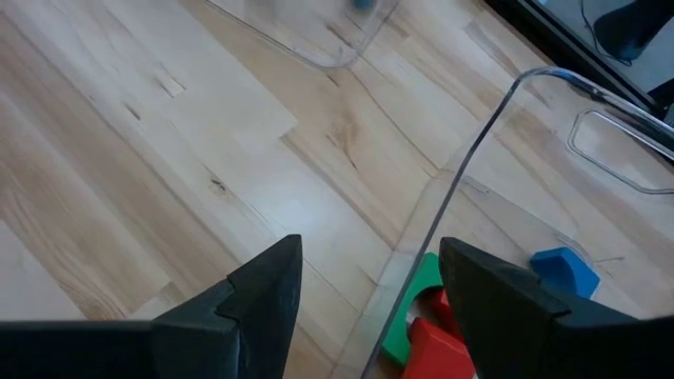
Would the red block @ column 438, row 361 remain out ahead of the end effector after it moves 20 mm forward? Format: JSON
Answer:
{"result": true}
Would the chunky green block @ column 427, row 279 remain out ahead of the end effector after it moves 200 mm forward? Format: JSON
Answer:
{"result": false}
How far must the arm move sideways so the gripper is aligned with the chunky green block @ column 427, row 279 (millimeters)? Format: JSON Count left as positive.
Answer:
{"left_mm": -37}
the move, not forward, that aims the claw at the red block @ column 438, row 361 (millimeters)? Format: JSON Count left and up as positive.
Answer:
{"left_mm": -37, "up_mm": -85}
